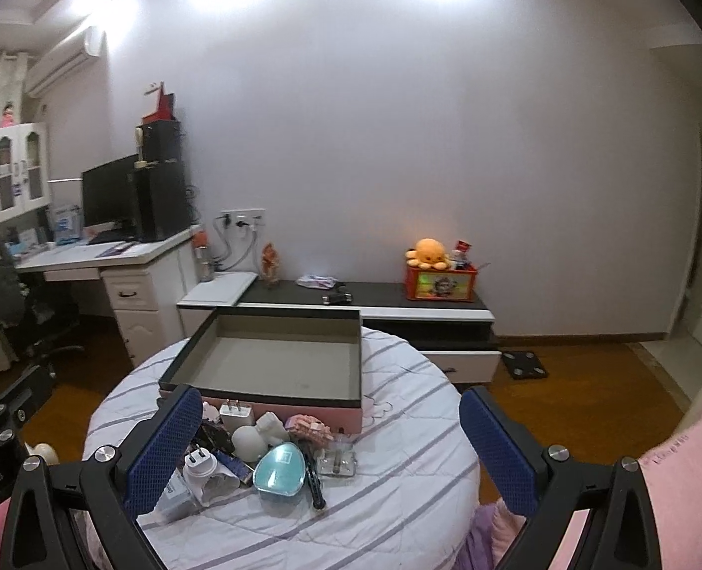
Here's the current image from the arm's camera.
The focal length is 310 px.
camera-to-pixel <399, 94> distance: 1277 mm
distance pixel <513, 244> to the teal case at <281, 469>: 1648 mm
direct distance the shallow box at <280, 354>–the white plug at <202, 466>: 274 mm
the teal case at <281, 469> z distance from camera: 277 mm
